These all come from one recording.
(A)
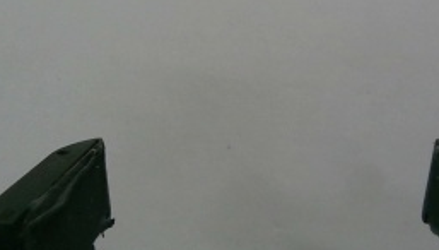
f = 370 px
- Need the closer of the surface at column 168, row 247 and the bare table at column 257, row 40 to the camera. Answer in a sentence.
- Between the surface at column 168, row 247 and the bare table at column 257, row 40, the one that comes first in depth is the surface at column 168, row 247.
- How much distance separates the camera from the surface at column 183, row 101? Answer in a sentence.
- As far as I can tell, the surface at column 183, row 101 is 6.8 inches from the camera.
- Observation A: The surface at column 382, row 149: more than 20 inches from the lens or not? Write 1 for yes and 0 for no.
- 0
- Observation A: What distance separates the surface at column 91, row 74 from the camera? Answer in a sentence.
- The depth of the surface at column 91, row 74 is 7.2 inches.
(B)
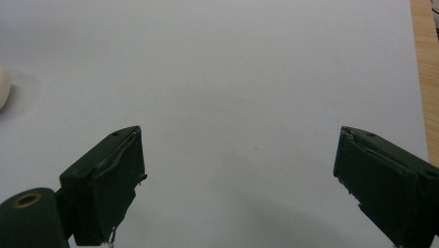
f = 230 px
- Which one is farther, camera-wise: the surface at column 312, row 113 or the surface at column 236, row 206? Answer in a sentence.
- Ranking the surface at column 312, row 113 and the surface at column 236, row 206 by depth, the farther comes out as the surface at column 312, row 113.
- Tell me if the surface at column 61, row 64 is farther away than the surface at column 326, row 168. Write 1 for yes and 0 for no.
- 1
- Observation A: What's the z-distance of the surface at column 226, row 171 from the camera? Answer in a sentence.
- The surface at column 226, row 171 has a depth from the camera of 6.0 inches.
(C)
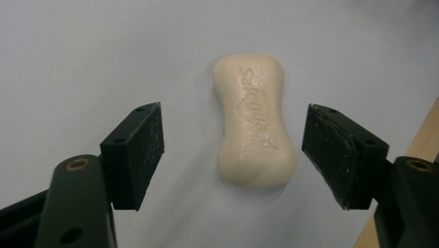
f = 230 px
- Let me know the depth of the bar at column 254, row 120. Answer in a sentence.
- The bar at column 254, row 120 is at a depth of 5.5 inches.
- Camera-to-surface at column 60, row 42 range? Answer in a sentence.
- The picture puts the surface at column 60, row 42 at a depth of 7.2 inches.
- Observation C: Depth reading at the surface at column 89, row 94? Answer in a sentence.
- The picture puts the surface at column 89, row 94 at a depth of 6.8 inches.
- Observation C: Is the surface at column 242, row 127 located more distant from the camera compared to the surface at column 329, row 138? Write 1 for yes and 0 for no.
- 1
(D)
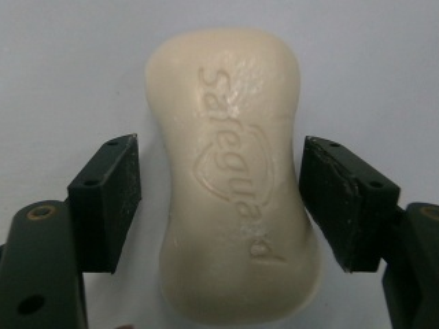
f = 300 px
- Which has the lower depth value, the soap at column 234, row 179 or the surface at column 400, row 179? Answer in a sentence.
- Between the surface at column 400, row 179 and the soap at column 234, row 179, the nearer to the camera turns out to be the soap at column 234, row 179.
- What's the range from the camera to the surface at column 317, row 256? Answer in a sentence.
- The scene depth at the surface at column 317, row 256 is 3.3 inches.
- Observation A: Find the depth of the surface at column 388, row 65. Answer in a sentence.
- The surface at column 388, row 65 lies at roughly 7.1 inches from the camera.
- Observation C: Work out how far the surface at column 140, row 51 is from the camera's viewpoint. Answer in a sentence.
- The distance from the camera to the surface at column 140, row 51 is 7.2 inches.
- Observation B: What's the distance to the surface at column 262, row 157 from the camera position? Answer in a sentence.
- The picture puts the surface at column 262, row 157 at a depth of 6.3 inches.
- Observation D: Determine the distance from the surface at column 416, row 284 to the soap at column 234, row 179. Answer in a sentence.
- As the crow flies, the surface at column 416, row 284 to the soap at column 234, row 179 is 1.8 inches.
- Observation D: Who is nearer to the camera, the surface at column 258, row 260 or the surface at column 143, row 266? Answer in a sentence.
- The surface at column 258, row 260 and the surface at column 143, row 266 differ in depth, and the closer of them is the surface at column 258, row 260.
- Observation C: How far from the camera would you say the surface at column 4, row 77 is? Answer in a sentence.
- From where the picture was taken, the surface at column 4, row 77 is about 6.8 inches away.
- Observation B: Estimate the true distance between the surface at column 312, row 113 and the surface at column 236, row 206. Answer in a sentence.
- The actual distance between the surface at column 312, row 113 and the surface at column 236, row 206 is close to 3.8 inches.
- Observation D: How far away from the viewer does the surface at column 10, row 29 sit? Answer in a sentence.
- Relative to the camera, the surface at column 10, row 29 sits at a depth of 4.3 inches.
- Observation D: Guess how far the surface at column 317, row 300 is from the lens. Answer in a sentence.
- The surface at column 317, row 300 appears at a camera distance of 4.6 inches.
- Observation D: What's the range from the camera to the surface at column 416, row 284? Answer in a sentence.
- The depth of the surface at column 416, row 284 is 2.5 inches.
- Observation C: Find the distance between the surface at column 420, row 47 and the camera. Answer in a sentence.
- The surface at column 420, row 47 has a depth from the camera of 8.0 inches.
